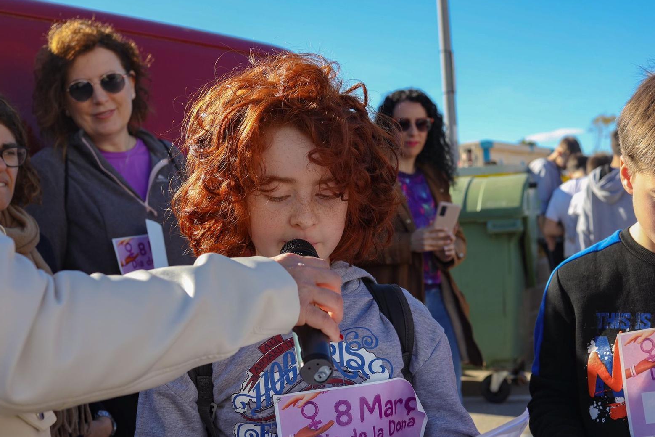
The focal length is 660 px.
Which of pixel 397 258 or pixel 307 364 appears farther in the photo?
pixel 397 258

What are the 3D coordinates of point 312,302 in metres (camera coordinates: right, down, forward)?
(-0.02, 0.13, 1.02)

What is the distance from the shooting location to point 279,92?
1.48 meters

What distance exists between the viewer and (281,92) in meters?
1.48

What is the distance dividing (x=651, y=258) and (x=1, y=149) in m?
1.92

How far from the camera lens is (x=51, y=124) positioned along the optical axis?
253 centimetres

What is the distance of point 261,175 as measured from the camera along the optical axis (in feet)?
4.68

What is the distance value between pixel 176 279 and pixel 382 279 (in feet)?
7.88

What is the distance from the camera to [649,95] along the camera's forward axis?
1.68 metres

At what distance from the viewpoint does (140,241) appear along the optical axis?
246cm

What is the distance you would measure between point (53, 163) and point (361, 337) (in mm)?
1555

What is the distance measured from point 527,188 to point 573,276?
3952 mm

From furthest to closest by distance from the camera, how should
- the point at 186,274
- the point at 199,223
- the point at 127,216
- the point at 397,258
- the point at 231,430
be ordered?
the point at 397,258 → the point at 127,216 → the point at 199,223 → the point at 231,430 → the point at 186,274

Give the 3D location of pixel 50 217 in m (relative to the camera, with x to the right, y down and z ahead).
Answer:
(-0.98, 0.00, 2.39)

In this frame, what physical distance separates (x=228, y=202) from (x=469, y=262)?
164 inches

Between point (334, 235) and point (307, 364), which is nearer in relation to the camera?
point (307, 364)

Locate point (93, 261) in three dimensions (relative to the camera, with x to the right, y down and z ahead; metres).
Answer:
(-0.84, 0.16, 2.40)

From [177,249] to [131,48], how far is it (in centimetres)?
87

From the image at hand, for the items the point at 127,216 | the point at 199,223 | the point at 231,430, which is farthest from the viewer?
the point at 127,216

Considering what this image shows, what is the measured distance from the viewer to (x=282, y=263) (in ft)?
3.52

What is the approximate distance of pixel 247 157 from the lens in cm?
141

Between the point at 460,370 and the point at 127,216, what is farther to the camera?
the point at 460,370

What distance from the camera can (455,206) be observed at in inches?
133
